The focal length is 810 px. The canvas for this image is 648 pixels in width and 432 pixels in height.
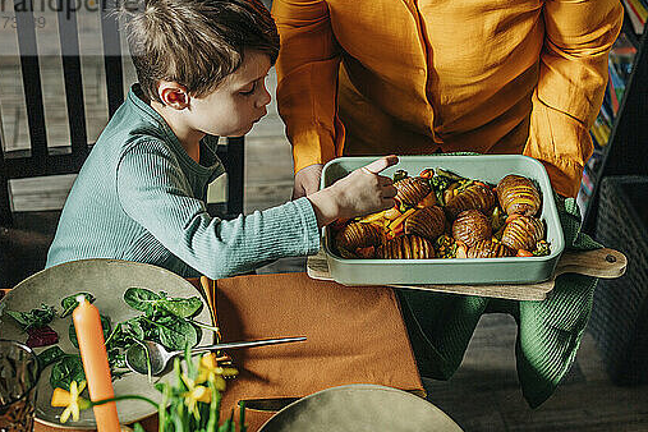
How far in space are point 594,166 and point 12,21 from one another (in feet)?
7.27

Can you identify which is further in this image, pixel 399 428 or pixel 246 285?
pixel 246 285

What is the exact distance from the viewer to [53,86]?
2.92 m

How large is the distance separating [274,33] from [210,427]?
29.5 inches

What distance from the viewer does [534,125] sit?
1533 millimetres

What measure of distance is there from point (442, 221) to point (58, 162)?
0.87 m

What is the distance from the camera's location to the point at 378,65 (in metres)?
1.52

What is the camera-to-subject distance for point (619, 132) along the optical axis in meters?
1.98

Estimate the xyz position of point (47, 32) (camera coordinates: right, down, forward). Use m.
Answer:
(-1.09, -0.72, 3.22)

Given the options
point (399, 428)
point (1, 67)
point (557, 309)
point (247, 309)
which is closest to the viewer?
point (399, 428)

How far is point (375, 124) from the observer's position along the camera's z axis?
1.68 meters

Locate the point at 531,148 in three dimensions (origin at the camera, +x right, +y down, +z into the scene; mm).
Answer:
(390, -126, 1528)

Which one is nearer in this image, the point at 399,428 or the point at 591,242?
the point at 399,428

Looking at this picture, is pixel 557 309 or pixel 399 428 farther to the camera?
pixel 557 309

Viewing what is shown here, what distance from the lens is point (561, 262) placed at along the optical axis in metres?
1.20

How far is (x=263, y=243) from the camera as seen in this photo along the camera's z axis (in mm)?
1168

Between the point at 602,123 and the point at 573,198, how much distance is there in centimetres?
92

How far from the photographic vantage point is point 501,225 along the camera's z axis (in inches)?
48.4

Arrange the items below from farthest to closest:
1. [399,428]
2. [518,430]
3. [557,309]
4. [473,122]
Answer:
[518,430] → [473,122] → [557,309] → [399,428]

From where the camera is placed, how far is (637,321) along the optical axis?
1.88 metres

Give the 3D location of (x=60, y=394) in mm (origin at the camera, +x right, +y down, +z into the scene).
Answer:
(-295, 200, 915)

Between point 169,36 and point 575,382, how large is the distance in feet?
4.45

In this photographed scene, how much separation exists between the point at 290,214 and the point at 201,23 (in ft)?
1.14
